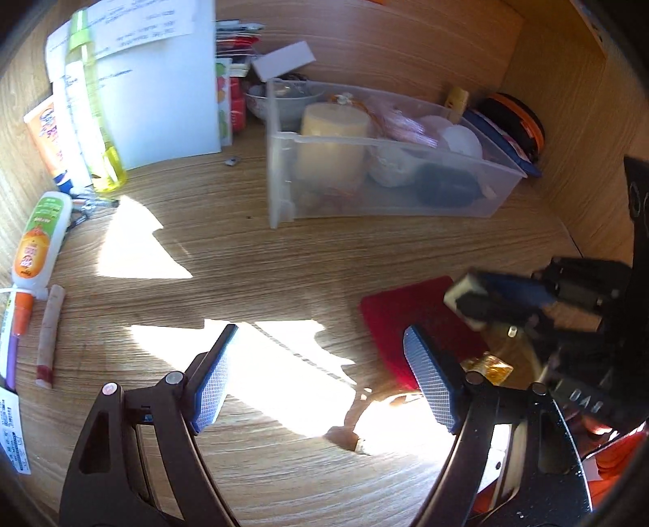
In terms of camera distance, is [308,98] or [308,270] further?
[308,98]

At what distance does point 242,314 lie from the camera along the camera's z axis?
0.14 meters

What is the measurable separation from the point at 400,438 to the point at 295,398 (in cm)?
6.4

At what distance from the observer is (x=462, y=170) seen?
177mm

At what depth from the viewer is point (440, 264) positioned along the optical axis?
0.614 ft

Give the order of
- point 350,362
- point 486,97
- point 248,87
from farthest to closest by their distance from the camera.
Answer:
point 486,97
point 248,87
point 350,362

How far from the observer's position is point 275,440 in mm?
103

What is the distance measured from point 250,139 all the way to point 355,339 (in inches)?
9.73

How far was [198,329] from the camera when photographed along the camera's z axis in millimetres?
131

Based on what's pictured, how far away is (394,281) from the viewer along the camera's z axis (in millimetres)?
171

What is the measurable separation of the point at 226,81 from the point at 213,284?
218 millimetres

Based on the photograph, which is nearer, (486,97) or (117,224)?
(117,224)

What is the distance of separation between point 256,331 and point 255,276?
0.04 metres

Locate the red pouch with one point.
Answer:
(405, 320)

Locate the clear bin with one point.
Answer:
(386,202)

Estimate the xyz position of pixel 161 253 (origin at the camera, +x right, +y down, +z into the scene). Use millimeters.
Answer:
(-119, -7, 157)

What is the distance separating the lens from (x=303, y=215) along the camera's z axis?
18.9 centimetres

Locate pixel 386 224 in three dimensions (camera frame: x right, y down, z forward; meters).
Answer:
(0.054, -0.033, 0.203)

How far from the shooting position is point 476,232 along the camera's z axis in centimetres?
21.8
